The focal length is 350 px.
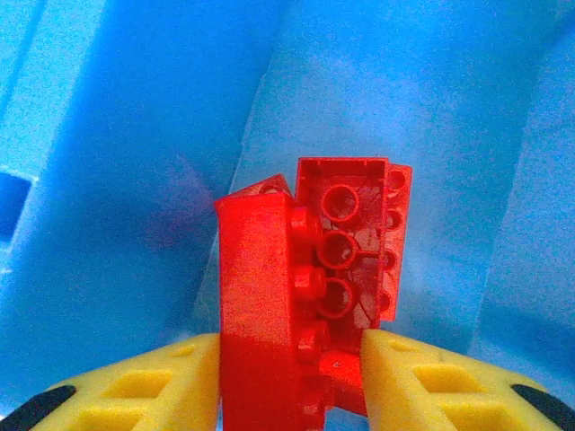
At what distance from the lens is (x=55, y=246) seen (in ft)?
0.212

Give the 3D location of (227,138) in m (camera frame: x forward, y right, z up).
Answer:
(0.143, -0.025, 0.032)

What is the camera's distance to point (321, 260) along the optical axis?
108mm

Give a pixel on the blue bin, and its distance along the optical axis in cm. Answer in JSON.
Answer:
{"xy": [118, 180], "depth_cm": 7.8}

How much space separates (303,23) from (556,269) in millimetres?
152

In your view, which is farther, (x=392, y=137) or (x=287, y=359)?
(x=392, y=137)

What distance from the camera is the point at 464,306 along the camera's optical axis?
156 mm

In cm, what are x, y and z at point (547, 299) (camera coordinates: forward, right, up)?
(12.3, 9.2, -3.0)

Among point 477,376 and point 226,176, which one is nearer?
point 477,376

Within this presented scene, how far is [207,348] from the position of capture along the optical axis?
0.081m

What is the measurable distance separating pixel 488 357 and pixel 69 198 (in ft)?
0.519

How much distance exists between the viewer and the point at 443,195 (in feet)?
0.528

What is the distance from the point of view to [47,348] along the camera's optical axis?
0.230 feet

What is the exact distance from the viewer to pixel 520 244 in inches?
5.74

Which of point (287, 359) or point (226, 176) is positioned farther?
point (226, 176)

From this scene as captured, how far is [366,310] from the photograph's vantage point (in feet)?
0.360

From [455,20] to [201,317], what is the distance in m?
0.185

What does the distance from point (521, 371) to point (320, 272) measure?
0.089m
